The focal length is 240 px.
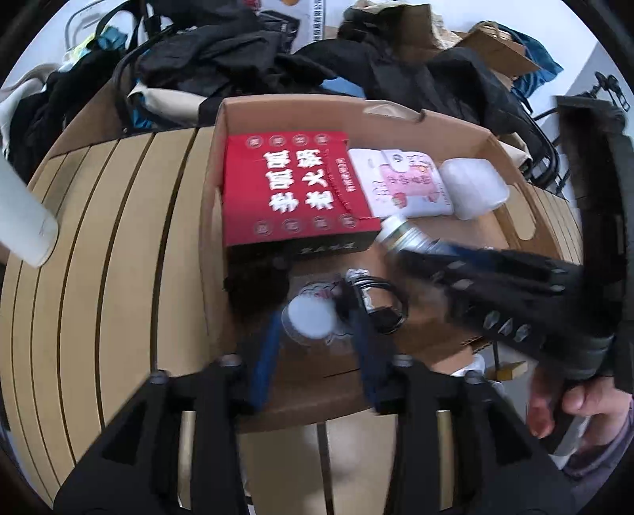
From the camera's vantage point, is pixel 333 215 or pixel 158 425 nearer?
pixel 158 425

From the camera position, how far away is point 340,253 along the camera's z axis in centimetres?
17.7

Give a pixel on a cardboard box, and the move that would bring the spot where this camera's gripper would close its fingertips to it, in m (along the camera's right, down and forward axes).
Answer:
[293, 111], offset (-0.017, -0.148, 0.041)

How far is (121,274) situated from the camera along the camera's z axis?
0.149 meters

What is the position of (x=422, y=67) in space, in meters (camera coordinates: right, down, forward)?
(0.145, -0.249, 0.233)

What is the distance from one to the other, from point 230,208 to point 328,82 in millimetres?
390

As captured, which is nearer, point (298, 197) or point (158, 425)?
point (158, 425)

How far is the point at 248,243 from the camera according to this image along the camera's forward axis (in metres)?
0.138

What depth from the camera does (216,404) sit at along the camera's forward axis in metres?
0.054

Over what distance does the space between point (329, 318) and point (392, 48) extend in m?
0.564

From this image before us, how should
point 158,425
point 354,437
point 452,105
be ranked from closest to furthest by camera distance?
point 158,425 → point 354,437 → point 452,105

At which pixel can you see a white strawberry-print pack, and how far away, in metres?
[403, 182], 0.206 metres

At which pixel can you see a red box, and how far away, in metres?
[293,185], 0.163 metres

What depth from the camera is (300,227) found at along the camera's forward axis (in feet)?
0.490

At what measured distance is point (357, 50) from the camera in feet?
1.183

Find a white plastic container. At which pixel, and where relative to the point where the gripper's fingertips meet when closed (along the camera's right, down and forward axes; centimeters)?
[473,185], offset (16.2, -10.3, 7.4)

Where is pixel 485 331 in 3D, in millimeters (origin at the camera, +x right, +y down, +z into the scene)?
(68, 31, 76)

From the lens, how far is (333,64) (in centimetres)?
38.3

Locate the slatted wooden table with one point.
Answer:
(99, 258)

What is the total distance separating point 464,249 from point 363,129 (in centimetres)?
13.5

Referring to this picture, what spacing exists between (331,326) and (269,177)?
0.108m

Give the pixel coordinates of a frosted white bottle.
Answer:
(20, 214)

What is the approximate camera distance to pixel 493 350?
171 mm
